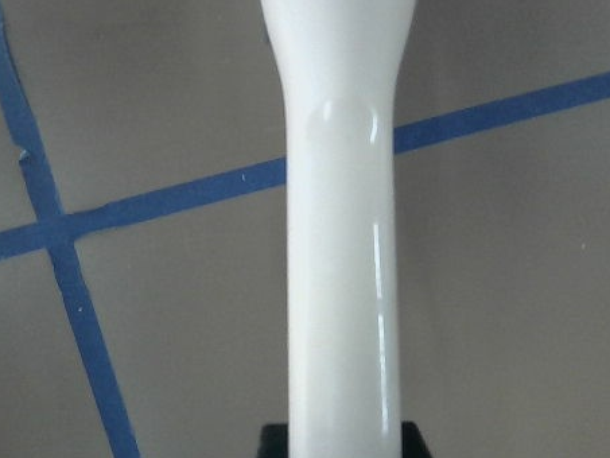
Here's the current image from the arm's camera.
How far is the point at 467,297 from where the picture was taken? Tell me briefly.

Roughly 24.9 cm.

Estimate how far from the lens the point at 326,424 is. Tell me briefly.

13.1 cm.

What's the z-distance of the point at 175,58 from the camera? Answer in a sentence.

I'd say 22.2 cm.

Let me know the depth of the point at 0,125. Tell me briefly.

About 21.6 cm.

what depth is the point at 591,177 at
Answer in a sentence.

It's 24.9 cm away.

How far back from the lens is the point at 2,138? Tell me briefly.

About 21.6 cm.

What's the depth of the point at 125,381 in this frame? Answer in a sentence.

I'd estimate 23.5 cm.

